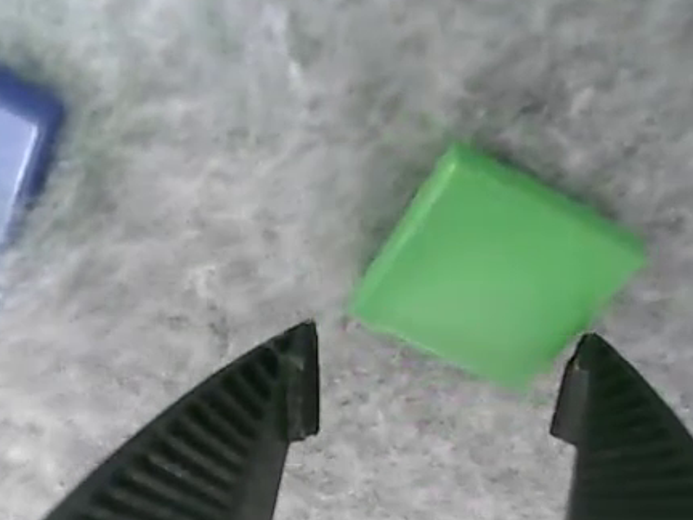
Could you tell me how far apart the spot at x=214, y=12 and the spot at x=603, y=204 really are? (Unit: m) 0.069 metres
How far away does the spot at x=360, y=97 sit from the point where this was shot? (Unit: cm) 11.3 centimetres
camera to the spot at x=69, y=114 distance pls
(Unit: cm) 12.0 centimetres
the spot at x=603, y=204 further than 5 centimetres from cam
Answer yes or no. yes
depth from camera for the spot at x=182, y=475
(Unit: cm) 9.3 centimetres
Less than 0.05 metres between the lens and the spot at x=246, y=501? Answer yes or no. no
